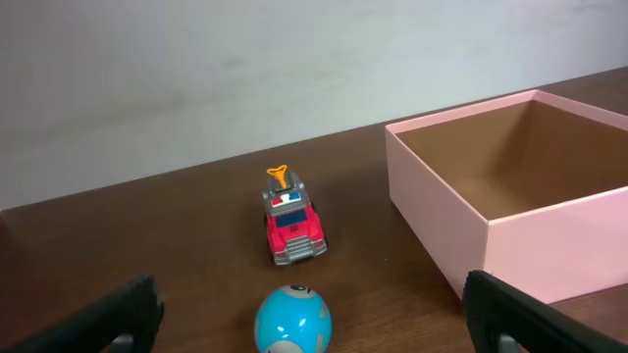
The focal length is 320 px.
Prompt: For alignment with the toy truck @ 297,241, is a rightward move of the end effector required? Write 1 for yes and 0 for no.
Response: 0

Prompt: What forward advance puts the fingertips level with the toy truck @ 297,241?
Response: 0.194 meters

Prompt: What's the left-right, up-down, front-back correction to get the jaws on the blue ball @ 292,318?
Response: 0.015 meters to the left / 0.119 meters down / 0.089 meters forward

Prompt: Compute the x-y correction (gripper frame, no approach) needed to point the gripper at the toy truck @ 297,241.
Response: 0.017 meters to the left / 0.131 meters down

